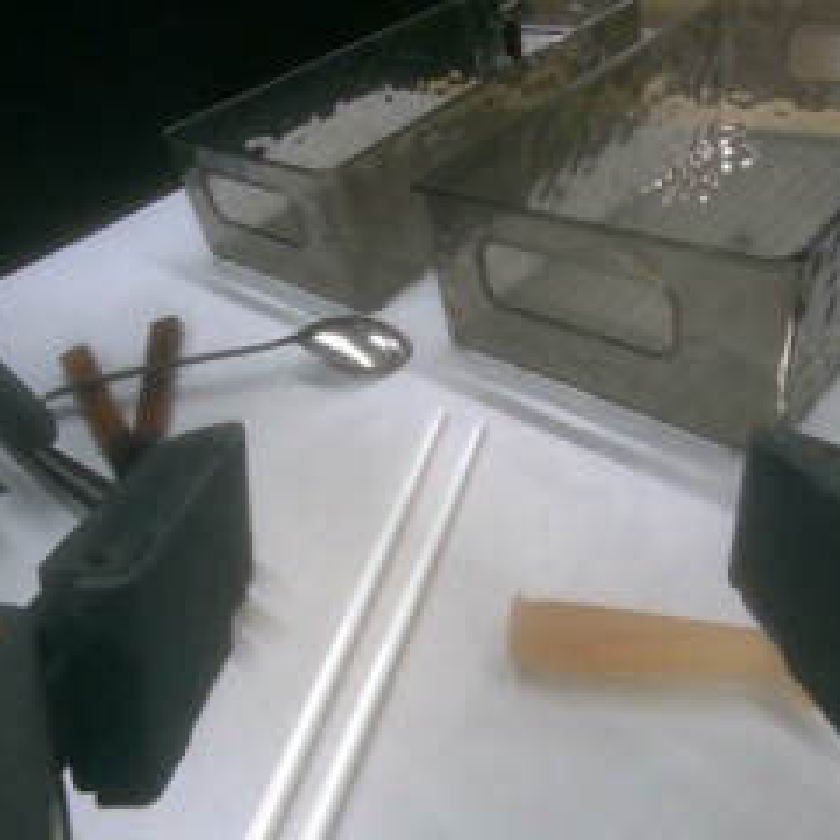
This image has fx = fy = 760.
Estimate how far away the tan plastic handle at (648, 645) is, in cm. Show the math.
Physical span ≈ 1.5 cm
Edge pixels: (645, 675), (652, 615)
Apparent span = √((652 − 645)² + (675 − 615)²) = 60 px
Distance from the camera = focal length × physical span ÷ apparent span = 760 × 1.5 ÷ 60 = 19.0 cm
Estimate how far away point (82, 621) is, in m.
0.065
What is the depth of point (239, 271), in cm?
44.5
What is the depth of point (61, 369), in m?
0.398
